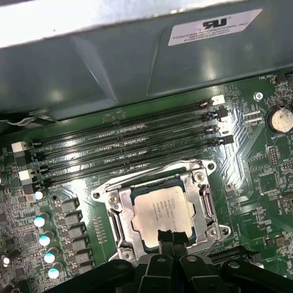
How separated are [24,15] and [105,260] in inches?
7.60

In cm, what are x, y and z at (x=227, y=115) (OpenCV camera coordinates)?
(6.1, -2.4, 18.0)

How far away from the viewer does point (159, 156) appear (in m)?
0.195

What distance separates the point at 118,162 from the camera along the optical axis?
0.194 metres

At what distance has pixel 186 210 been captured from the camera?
0.624ft

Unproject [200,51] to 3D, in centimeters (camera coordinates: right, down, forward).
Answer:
(2.4, -4.2, 10.7)

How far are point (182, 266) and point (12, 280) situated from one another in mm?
158

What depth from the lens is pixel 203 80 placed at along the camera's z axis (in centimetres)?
17.3

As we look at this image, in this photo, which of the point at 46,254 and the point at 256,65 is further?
the point at 46,254

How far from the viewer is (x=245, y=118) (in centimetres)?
19.8

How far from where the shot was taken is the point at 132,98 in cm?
17.3

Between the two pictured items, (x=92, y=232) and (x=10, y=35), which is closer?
(x=10, y=35)

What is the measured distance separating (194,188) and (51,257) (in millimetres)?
123

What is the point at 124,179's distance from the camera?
194 millimetres

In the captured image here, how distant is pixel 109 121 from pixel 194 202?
0.093 m

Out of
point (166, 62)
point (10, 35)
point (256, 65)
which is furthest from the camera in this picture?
point (256, 65)

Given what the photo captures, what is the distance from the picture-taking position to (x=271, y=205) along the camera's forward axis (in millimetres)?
201
